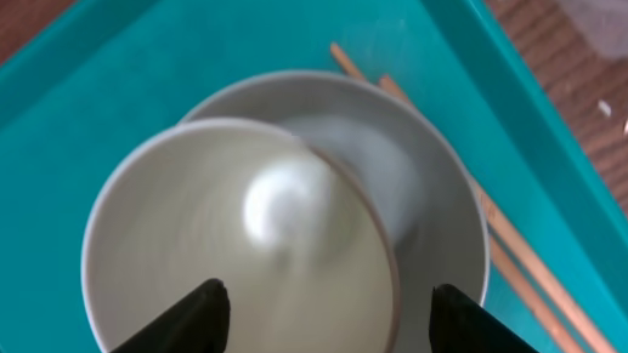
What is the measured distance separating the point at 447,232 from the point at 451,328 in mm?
71

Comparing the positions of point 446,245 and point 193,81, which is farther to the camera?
point 193,81

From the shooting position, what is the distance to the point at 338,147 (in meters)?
0.165

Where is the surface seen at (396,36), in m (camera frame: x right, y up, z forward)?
(0.035, 0.059, 0.163)

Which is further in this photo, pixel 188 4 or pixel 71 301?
pixel 71 301

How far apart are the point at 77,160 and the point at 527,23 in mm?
217

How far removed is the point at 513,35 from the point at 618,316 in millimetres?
125

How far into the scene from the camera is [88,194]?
0.659 feet

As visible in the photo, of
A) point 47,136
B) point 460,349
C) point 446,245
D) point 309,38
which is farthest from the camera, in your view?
point 47,136

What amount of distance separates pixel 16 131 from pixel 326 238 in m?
0.168

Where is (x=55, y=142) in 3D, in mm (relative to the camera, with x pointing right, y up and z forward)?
(-129, 17, 200)

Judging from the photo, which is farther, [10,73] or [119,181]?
[10,73]

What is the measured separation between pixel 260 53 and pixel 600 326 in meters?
0.187

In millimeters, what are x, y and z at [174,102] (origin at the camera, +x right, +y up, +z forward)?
(-65, 35, 186)

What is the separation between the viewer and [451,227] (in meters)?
0.145

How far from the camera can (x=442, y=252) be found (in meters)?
0.150

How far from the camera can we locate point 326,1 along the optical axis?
0.167m

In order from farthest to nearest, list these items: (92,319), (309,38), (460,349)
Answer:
(309,38)
(92,319)
(460,349)

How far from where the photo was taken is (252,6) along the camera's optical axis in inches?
6.81

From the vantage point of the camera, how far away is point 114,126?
193 mm

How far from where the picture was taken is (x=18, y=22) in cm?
19.9

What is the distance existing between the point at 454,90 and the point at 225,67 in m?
0.102

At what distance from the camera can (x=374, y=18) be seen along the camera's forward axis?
163mm
